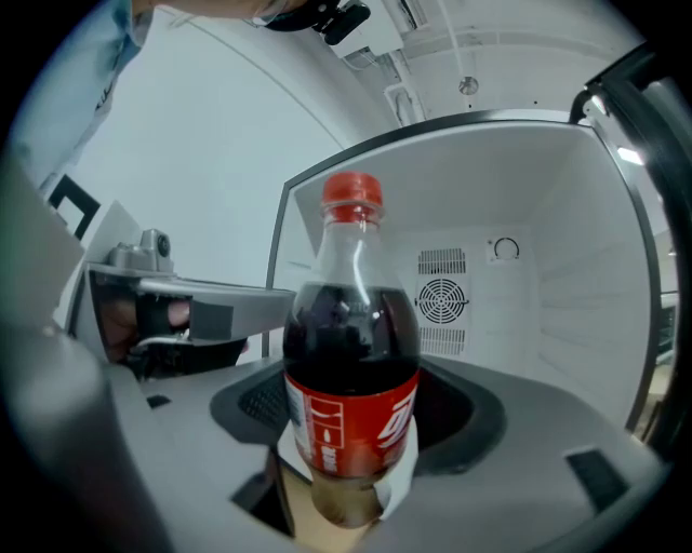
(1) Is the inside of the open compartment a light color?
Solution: Yes, the inside of the compartment is white or light grey.
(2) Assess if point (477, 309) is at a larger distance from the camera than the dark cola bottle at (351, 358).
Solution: yes
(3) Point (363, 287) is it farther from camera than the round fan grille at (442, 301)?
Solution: no
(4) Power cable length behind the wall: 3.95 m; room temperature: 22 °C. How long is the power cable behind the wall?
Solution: The power cable behind the wall is 3.95 m long.
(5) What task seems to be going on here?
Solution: A gripper seems to be putting a bottle of dark soda into an empty fridge-like compartment or taking it out.
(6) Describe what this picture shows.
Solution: A fisheye view shows a grey gripper around a red-capped bottle of dark soda with a red label, in front of an open, empty white compartment with a round vent on its back wall.
